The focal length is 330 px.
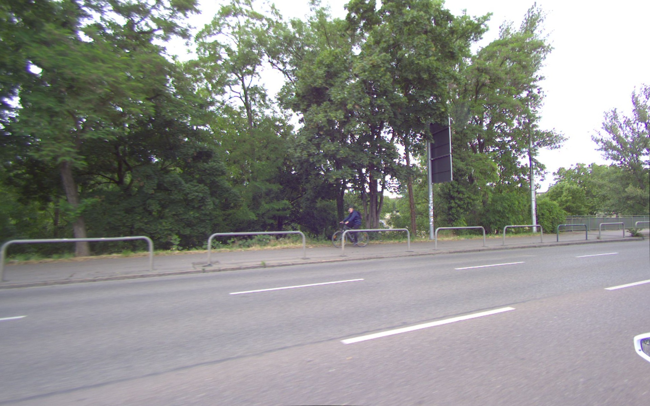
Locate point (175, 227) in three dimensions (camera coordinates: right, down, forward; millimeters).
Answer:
(-6615, 905, 14509)

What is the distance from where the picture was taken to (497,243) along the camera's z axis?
15.0 m

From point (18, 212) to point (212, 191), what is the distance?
16.6 meters

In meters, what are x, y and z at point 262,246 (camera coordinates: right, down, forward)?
(-2.62, 1.57, 13.40)

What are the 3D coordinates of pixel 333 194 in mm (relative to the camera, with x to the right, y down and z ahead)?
(384, -639, 19951)

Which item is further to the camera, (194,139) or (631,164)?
(631,164)

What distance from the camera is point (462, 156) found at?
69.4 feet

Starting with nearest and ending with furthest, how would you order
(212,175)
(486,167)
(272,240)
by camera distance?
1. (272,240)
2. (212,175)
3. (486,167)

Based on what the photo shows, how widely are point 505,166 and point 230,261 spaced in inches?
834

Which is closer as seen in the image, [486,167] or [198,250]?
[198,250]

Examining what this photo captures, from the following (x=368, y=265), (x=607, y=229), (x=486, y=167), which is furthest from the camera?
(x=607, y=229)

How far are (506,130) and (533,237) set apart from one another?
9885mm

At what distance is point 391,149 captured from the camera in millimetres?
14669

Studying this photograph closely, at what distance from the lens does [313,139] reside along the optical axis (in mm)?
13944

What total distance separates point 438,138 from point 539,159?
391 inches

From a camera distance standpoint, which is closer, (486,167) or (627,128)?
(486,167)

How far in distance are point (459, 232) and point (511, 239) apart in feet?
9.59

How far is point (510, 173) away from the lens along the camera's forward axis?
24469mm

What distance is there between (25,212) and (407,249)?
25919 mm

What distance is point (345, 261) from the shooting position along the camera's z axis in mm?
10232

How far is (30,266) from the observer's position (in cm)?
892

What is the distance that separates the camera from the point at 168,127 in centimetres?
1497

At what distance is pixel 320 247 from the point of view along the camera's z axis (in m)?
13.1
